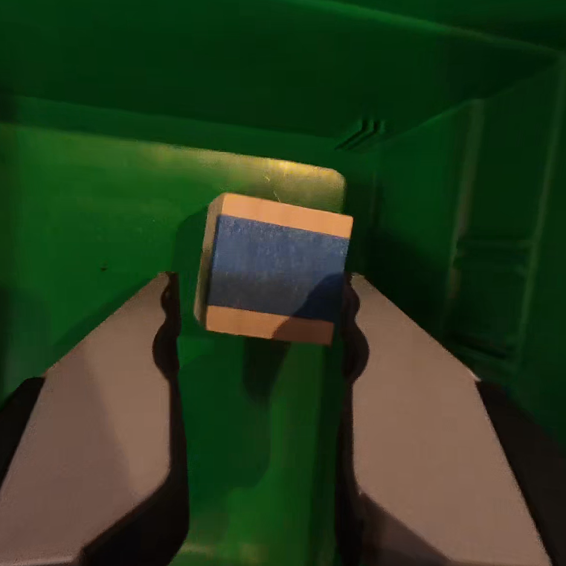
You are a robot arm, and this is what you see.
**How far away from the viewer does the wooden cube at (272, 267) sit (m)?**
0.138 metres

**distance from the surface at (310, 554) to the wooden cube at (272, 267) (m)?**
0.130 metres

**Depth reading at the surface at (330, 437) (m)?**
0.191 metres

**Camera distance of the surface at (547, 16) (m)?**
0.101 metres

